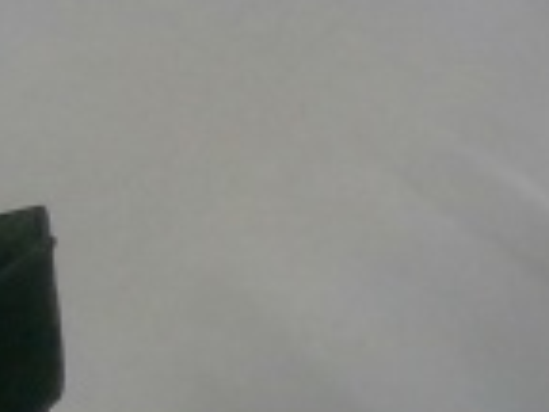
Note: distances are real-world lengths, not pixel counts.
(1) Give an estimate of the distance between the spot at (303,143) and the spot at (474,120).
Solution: roughly 1.8 inches
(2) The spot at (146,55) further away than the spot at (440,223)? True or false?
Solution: true
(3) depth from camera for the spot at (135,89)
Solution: roughly 10.1 inches
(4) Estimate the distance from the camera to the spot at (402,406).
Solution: roughly 6.6 inches
